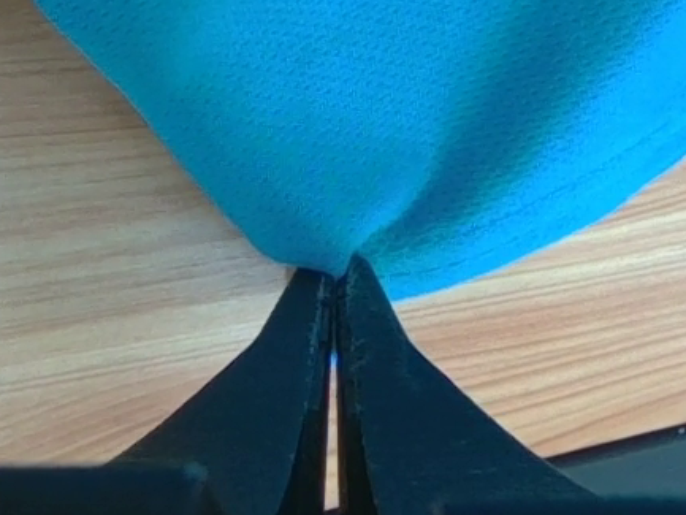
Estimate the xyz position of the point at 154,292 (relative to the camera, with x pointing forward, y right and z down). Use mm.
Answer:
(148, -27, 5)

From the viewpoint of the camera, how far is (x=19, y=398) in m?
0.154

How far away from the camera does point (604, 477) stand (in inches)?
8.93

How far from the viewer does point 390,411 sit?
91mm

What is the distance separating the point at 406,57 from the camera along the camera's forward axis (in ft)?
0.419

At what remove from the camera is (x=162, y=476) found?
3.5 centimetres

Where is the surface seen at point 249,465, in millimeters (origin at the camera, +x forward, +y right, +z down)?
(79, -7, 15)

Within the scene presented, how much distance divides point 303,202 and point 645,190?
63mm

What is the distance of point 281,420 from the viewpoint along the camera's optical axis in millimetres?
89

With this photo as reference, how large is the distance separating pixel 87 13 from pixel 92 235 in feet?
0.116

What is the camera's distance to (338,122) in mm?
130

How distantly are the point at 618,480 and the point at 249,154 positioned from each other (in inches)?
5.46

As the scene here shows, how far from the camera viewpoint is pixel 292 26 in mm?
119

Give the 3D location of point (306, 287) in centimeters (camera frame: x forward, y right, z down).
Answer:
(13.2, -0.5, 0.3)

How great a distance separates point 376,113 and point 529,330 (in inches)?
2.66

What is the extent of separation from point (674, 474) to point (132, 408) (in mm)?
132

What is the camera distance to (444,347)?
0.180 m

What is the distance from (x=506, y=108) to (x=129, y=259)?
0.181 ft
